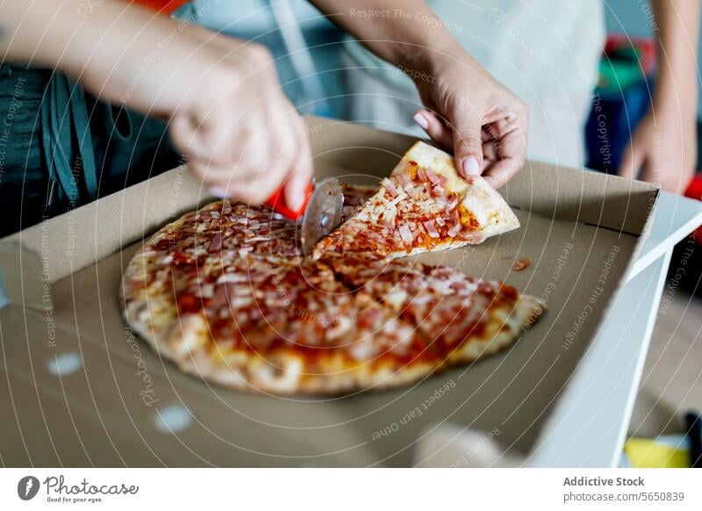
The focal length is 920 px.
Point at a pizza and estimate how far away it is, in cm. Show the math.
Location: (311, 304)
Opposite edges: (125, 290), (539, 314)
Size in pixels = √((539 − 125)² + (314 − 290)²) = 415 px
Physical size ≈ 29.0 cm
Distance = focal length × physical size / size in pixels = 920 × 29.0 / 415 = 64.3 cm
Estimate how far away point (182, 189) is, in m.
0.79
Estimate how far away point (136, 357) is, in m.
0.60
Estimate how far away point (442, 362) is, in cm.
60.2
